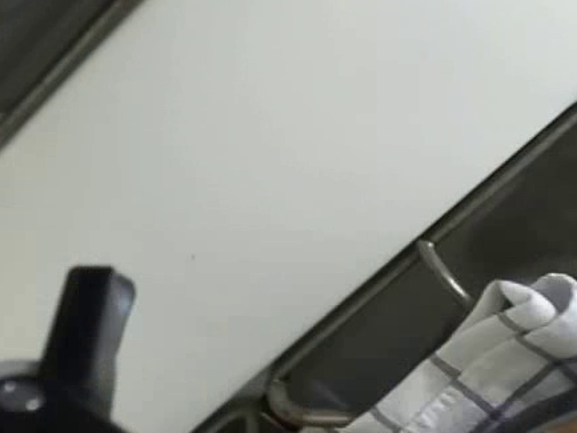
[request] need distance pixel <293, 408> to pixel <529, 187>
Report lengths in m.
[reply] 0.156 metres
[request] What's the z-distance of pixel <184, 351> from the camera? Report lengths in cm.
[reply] 47.9 centimetres
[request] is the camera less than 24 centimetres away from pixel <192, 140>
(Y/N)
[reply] N
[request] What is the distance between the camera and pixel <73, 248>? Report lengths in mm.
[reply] 451 millimetres
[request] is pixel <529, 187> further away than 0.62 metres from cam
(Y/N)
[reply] N
